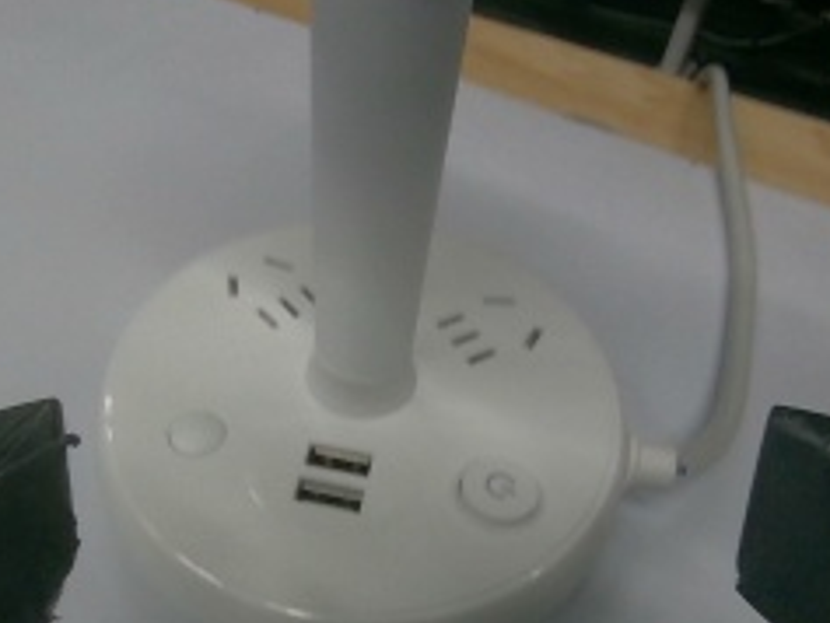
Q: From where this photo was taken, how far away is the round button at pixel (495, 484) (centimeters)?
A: Around 15.2cm
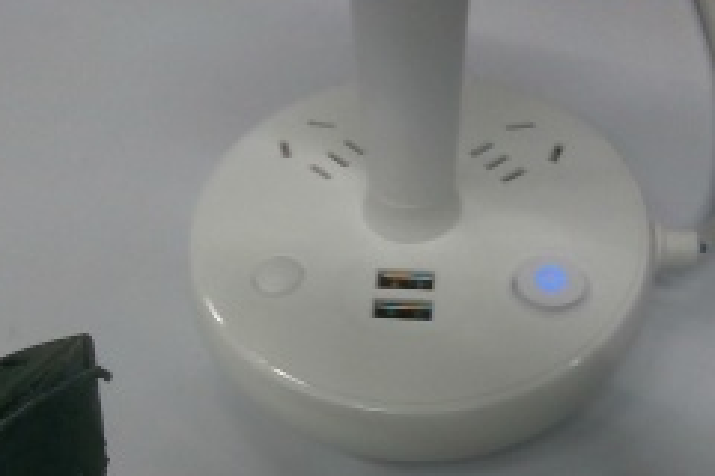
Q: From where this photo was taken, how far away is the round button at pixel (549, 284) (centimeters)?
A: Around 14.6cm
